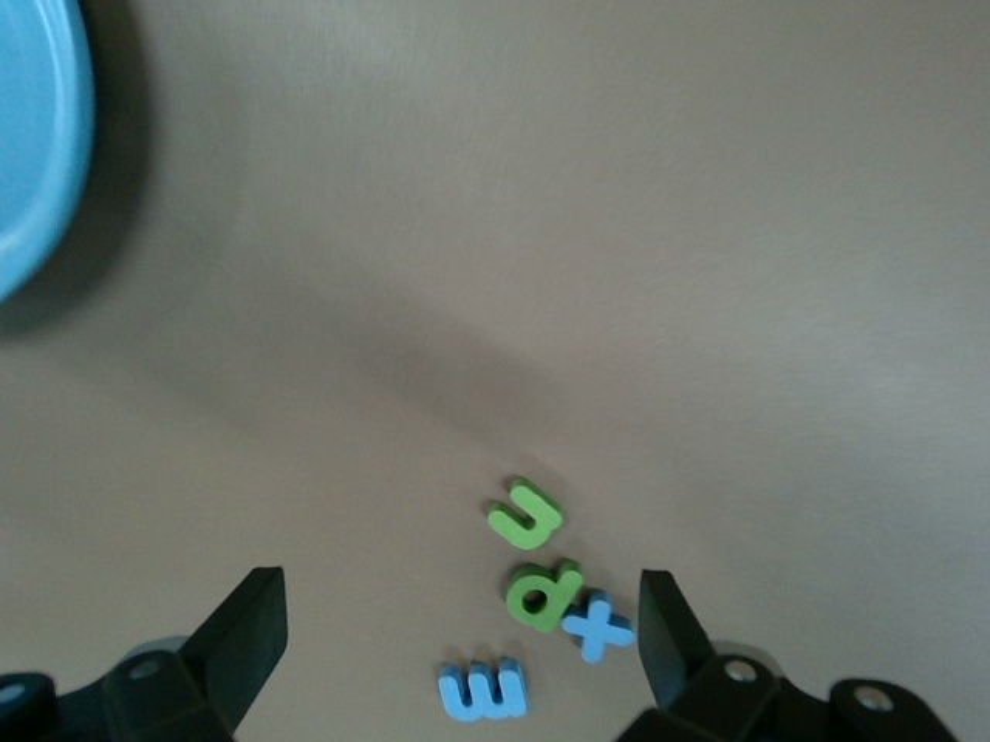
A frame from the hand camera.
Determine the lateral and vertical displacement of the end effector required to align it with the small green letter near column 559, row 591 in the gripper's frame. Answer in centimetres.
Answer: It's 3.4 cm right and 3.2 cm down in the gripper's frame.
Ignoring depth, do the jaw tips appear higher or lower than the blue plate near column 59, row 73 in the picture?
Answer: The jaw tips are lower in the picture.
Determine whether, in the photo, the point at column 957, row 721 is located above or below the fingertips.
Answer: In the photo, the point at column 957, row 721 is below the fingertips.
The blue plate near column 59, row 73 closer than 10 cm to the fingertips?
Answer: No
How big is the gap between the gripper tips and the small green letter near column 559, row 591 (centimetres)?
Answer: 9.1 cm from the fingertips.
